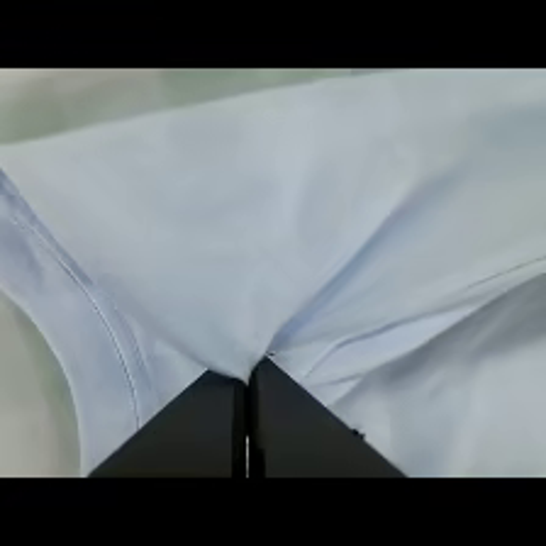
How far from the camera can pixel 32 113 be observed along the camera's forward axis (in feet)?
0.720

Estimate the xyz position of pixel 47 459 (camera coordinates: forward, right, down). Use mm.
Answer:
(235, -83, 71)

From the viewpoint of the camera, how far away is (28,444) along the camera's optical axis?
0.764 ft

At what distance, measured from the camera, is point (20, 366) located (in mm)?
229

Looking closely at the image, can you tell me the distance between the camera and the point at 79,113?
223 millimetres

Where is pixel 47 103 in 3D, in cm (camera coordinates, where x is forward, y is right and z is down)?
(22.0, -7.8, -6.7)

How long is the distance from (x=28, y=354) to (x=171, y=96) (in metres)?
0.116

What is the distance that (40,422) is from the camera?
0.233 m

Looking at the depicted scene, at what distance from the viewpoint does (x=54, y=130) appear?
221 millimetres

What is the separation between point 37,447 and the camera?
9.22 inches

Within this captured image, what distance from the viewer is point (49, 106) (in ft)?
0.723

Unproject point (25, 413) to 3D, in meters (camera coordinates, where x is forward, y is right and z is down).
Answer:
(0.231, -0.090, 0.052)

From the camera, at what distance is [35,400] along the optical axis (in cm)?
23.2
